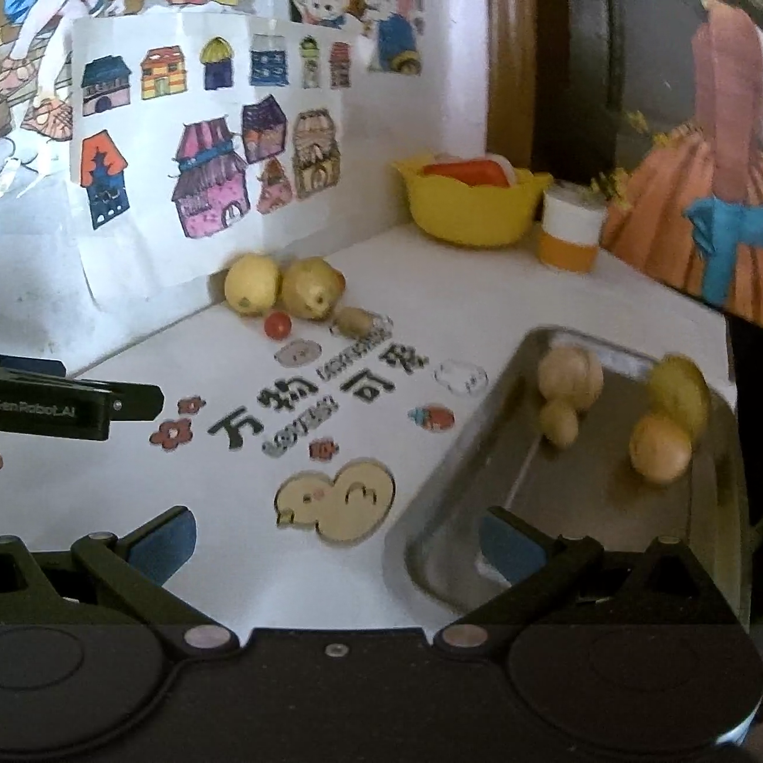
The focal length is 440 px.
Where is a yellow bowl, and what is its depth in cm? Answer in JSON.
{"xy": [469, 208], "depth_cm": 47.2}
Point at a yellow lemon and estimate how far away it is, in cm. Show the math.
Pixel: (251, 283)
Edge pixels: (223, 284), (280, 284)
Span in pixels = 280 - 223 = 57 px
Actual span: about 5.4 cm
Depth = focal length * actual span / span in pixels = 440 * 5.4 / 57 = 41.7 cm
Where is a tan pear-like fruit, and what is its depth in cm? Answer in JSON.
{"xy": [310, 288], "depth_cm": 36.9}
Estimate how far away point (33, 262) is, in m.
0.277
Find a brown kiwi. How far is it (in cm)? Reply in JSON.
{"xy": [353, 320], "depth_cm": 36.5}
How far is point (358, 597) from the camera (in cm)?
20.1
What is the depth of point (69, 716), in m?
0.034
